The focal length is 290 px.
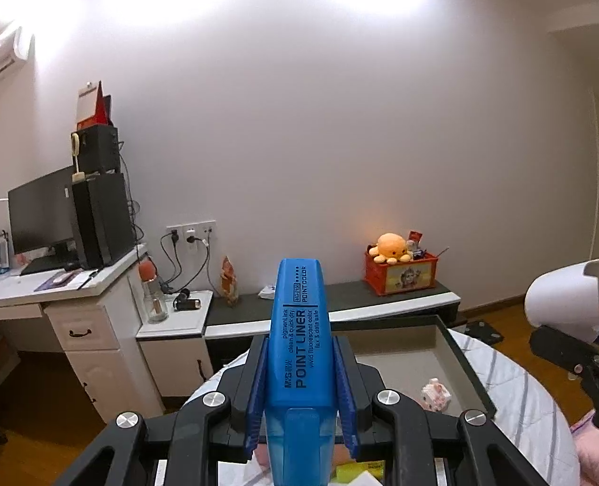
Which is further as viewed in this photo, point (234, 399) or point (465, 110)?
point (465, 110)

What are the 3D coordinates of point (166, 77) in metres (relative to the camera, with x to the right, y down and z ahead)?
(-0.635, -0.816, 1.139)

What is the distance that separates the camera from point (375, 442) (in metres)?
0.06

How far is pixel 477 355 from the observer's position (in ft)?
1.34

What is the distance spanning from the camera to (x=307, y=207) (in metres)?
1.41

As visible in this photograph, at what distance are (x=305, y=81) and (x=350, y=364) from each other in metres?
1.42

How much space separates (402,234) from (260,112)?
3.159 feet

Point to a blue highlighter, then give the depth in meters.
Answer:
(302,334), 0.109 meters

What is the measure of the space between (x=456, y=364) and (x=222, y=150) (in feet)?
4.11

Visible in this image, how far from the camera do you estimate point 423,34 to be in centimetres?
125.0

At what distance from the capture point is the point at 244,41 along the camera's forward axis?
1154 millimetres

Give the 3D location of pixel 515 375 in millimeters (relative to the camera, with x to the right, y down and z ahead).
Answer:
(351, 205, 338)

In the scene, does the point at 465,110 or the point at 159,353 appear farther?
the point at 465,110

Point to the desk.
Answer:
(21, 284)

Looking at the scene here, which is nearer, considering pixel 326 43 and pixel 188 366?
pixel 188 366

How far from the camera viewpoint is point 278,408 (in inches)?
3.33

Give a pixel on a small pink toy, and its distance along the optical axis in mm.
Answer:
(434, 393), 290 mm

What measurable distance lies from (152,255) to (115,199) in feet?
1.21

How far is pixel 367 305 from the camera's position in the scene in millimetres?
1259

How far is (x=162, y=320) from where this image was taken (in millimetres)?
1137
